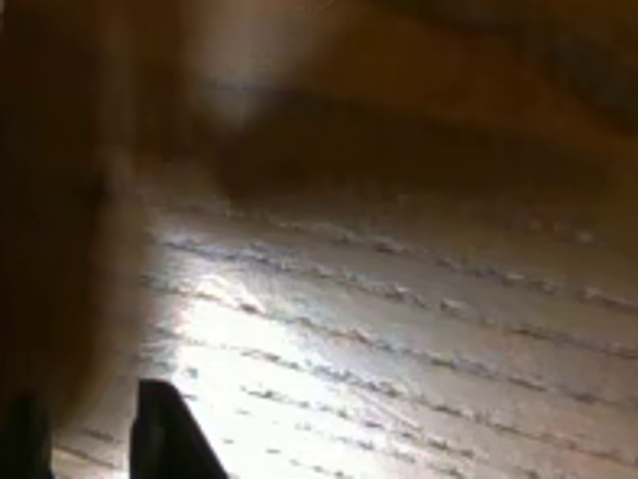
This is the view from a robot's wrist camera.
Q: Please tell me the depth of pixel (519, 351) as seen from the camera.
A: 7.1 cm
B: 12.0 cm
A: B: 12.0 cm
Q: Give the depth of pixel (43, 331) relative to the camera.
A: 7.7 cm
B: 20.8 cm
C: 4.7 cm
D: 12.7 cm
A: D: 12.7 cm
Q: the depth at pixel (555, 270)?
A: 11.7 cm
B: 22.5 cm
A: A: 11.7 cm
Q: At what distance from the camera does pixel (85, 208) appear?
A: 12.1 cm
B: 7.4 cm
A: A: 12.1 cm
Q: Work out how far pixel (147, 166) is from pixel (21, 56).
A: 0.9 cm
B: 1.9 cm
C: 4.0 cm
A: B: 1.9 cm
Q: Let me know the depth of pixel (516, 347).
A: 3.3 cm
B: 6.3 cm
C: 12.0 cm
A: C: 12.0 cm
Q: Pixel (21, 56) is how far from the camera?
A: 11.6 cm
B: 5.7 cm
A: A: 11.6 cm
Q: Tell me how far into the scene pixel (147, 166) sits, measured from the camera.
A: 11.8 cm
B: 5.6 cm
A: A: 11.8 cm
